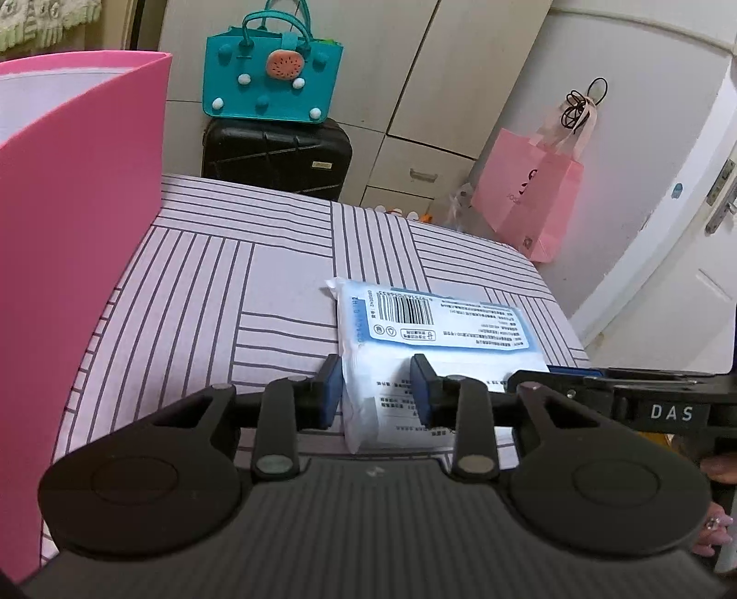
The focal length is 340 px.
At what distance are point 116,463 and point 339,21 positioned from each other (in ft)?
3.230

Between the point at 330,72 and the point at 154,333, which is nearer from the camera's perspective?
the point at 154,333

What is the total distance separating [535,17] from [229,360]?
47.61 inches

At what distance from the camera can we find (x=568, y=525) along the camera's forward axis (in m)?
0.039

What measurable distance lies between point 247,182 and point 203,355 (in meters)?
0.694

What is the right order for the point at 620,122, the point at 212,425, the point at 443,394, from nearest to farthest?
the point at 212,425 → the point at 443,394 → the point at 620,122

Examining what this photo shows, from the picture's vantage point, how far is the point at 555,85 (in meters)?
0.783

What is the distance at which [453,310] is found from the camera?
0.655 ft

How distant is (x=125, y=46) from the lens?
2.109 ft

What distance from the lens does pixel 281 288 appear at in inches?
7.89

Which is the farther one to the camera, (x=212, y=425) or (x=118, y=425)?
(x=118, y=425)

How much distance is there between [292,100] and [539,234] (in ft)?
2.124

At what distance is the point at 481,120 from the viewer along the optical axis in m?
1.007

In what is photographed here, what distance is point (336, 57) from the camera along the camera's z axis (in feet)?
2.123

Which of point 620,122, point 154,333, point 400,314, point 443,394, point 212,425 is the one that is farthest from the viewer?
point 620,122

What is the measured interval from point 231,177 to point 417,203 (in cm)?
68.7

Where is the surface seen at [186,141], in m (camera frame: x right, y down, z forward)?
(-0.540, -0.416, 0.835)

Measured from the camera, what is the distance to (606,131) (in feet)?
2.018

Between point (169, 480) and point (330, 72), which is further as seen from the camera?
point (330, 72)

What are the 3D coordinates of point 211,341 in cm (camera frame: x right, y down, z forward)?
(-8.0, 2.8, 15.8)

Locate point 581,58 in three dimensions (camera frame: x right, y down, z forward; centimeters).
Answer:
(59.0, -63.6, 67.2)

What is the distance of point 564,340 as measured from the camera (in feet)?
0.869

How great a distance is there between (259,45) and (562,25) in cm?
91.0
